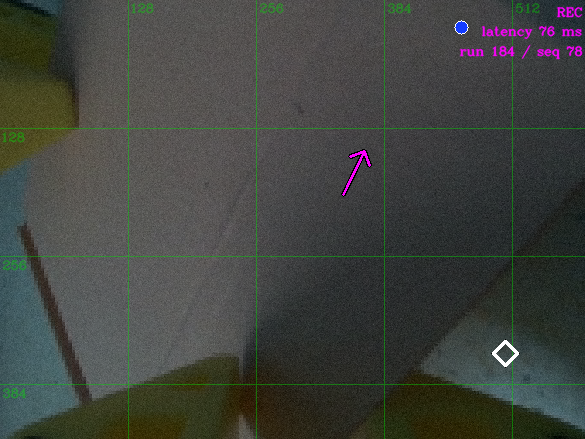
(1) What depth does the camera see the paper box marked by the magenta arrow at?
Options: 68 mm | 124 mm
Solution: 68 mm
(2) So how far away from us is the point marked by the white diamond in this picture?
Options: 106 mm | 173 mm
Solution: 106 mm
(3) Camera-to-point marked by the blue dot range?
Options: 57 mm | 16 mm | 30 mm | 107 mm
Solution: 57 mm
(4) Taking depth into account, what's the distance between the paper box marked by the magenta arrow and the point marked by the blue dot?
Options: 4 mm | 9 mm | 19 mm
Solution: 19 mm
